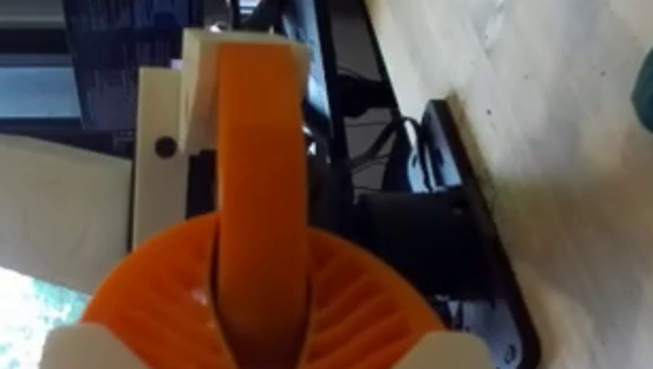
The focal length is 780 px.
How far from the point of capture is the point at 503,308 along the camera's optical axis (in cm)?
40.9

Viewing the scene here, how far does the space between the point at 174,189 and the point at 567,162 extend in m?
0.19

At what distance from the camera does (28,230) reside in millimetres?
305

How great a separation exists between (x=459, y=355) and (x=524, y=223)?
0.29m

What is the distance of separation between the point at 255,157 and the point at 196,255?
0.02m

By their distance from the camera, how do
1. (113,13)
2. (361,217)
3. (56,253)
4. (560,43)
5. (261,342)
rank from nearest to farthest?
(261,342) → (56,253) → (560,43) → (361,217) → (113,13)

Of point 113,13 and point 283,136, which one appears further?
point 113,13

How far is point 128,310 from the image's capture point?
0.444ft

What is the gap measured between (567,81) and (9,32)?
285.7cm

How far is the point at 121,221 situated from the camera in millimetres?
295

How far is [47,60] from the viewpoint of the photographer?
289.6 centimetres

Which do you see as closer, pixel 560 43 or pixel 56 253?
pixel 56 253

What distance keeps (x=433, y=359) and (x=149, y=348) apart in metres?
0.05

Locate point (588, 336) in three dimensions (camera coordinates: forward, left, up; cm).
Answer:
(34.9, -11.3, -6.7)

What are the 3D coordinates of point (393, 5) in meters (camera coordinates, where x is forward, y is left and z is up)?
(0.629, -0.051, 0.141)

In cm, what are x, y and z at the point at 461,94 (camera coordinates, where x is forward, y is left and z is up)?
(49.0, -8.1, 5.5)

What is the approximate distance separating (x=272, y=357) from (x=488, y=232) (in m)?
0.31

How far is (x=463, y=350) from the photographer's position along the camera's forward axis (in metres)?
0.13

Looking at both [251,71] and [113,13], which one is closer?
[251,71]

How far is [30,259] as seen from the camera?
0.30 meters

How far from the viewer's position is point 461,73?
0.49 meters

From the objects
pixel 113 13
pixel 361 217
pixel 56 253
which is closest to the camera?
pixel 56 253

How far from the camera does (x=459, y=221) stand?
1.474 ft
